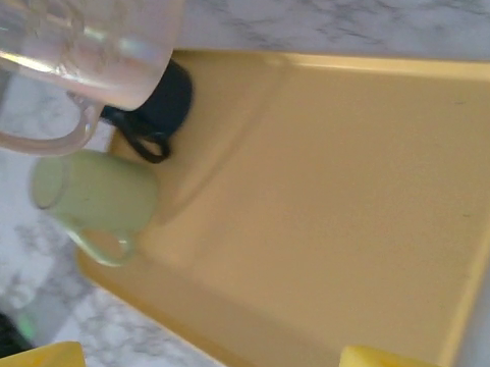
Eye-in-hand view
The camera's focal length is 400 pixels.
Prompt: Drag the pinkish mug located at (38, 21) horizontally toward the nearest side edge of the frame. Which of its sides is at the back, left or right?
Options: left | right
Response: right

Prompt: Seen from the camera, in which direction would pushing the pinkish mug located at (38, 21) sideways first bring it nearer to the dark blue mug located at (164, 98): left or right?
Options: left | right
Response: right

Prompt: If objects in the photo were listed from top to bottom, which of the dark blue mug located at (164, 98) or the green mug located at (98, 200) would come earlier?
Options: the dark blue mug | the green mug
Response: the dark blue mug

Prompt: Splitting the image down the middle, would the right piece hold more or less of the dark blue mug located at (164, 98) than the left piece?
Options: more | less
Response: less

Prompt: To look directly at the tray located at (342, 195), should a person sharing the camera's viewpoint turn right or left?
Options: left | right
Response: right

